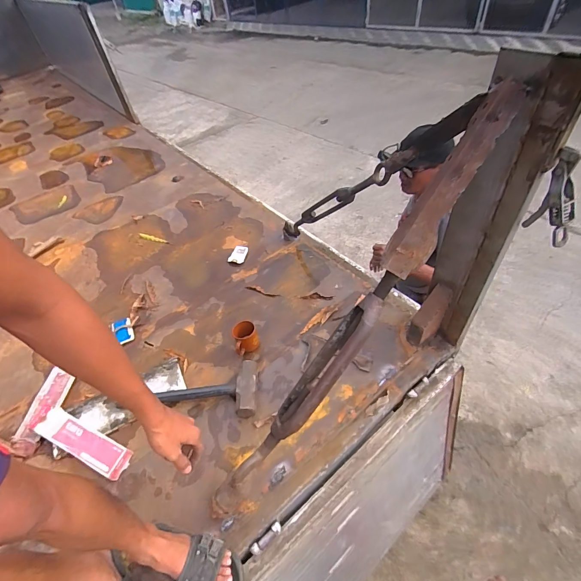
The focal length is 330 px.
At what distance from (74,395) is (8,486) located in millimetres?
742

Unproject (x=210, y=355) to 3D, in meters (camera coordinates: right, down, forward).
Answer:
(-0.272, 0.220, 1.124)

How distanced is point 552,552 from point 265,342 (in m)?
1.62

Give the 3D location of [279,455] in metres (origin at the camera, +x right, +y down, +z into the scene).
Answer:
(-0.031, 0.443, 0.895)

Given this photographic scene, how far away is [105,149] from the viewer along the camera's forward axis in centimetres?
226.1

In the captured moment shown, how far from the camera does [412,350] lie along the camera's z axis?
103.8cm

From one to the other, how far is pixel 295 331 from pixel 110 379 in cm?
78.9

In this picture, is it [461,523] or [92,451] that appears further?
[461,523]

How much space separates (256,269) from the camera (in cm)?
137.4

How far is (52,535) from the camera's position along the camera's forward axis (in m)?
0.48

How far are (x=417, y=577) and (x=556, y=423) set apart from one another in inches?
42.34

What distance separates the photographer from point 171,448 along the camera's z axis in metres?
0.50

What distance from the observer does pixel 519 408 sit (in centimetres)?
187.8

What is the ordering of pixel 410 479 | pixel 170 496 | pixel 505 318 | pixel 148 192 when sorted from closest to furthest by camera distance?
pixel 170 496
pixel 410 479
pixel 148 192
pixel 505 318

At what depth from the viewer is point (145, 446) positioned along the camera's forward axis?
949 mm

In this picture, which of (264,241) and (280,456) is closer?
(280,456)

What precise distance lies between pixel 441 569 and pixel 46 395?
69.36 inches

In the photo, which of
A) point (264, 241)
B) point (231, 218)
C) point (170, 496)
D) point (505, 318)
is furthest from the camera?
point (505, 318)

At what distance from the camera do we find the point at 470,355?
2116mm

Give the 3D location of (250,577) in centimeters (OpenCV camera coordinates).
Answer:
(-9.3, 67.0, 77.7)

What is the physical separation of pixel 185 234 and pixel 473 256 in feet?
4.06

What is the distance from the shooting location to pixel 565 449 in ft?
5.67

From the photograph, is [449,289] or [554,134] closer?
[554,134]
